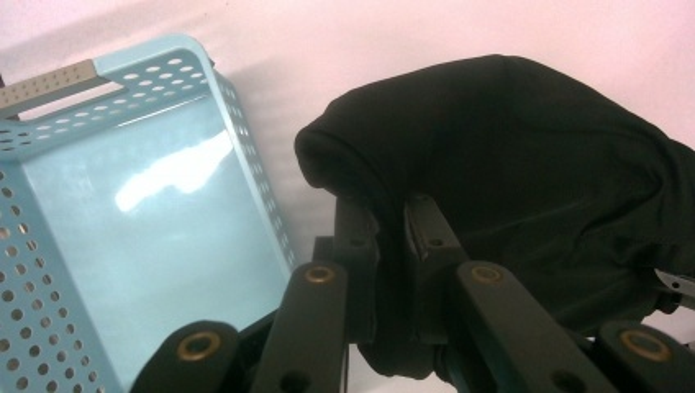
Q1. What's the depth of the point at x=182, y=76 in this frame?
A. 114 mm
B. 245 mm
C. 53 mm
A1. B.

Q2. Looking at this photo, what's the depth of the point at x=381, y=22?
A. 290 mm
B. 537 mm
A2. A.

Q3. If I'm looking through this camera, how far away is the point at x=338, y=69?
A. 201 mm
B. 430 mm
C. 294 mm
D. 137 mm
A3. C.

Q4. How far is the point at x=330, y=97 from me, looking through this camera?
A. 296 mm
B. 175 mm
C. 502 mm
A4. A.

